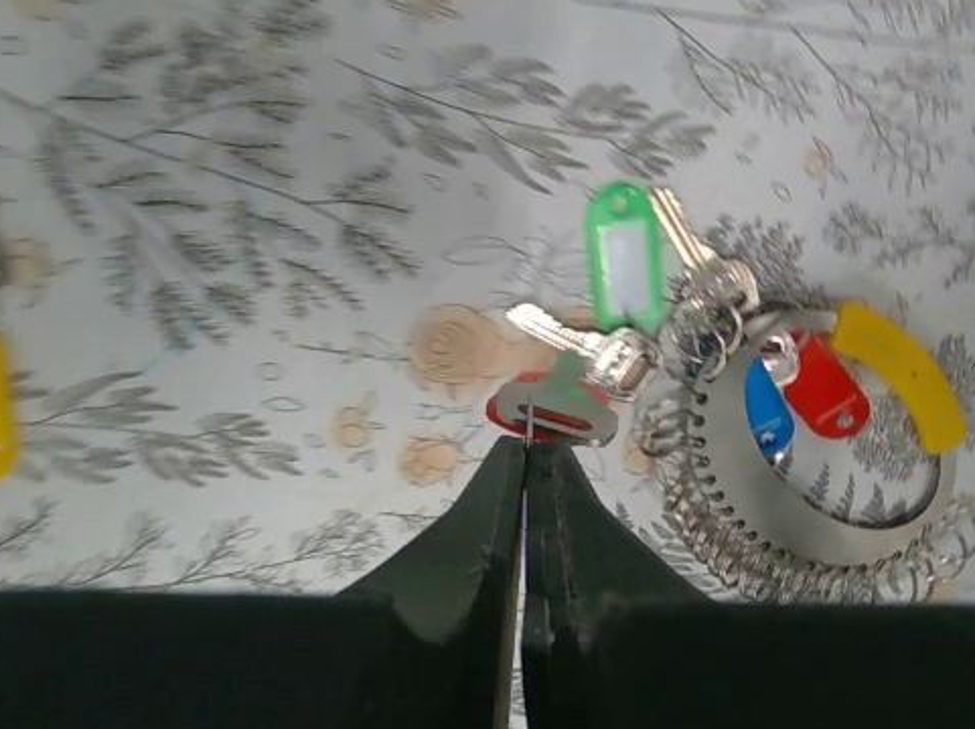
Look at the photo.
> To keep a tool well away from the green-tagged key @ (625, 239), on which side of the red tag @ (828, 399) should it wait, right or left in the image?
Right.
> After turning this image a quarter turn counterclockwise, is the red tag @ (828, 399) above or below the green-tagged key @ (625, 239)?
Above.
